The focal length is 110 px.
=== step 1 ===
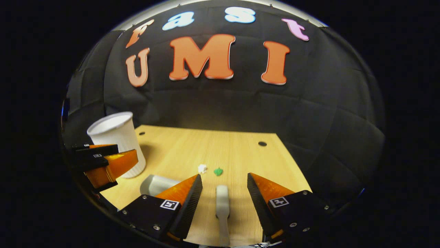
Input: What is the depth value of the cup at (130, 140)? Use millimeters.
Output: 257 millimeters
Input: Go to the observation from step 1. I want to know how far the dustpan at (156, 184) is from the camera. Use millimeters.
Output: 244 millimeters
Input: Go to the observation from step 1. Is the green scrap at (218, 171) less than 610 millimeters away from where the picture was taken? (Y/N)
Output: Y
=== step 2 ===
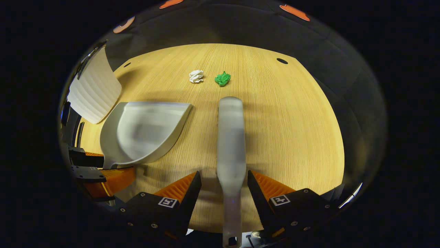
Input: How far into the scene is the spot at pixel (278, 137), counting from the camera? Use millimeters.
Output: 188 millimeters
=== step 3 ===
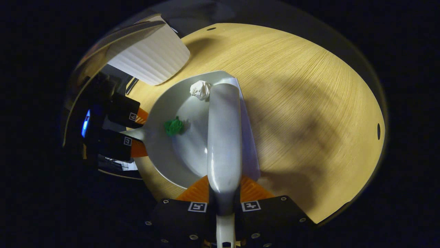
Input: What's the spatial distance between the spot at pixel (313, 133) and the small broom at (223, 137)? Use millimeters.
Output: 151 millimeters
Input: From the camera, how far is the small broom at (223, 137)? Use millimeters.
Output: 102 millimeters
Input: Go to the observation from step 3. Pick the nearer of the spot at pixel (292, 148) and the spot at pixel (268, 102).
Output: the spot at pixel (292, 148)
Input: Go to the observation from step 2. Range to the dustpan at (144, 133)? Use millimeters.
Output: 187 millimeters
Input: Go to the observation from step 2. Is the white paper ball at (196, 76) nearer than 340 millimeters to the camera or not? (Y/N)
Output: Y
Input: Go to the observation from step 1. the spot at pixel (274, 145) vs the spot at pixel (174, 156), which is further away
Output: the spot at pixel (274, 145)
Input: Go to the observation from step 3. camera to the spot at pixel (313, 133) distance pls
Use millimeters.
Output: 132 millimeters
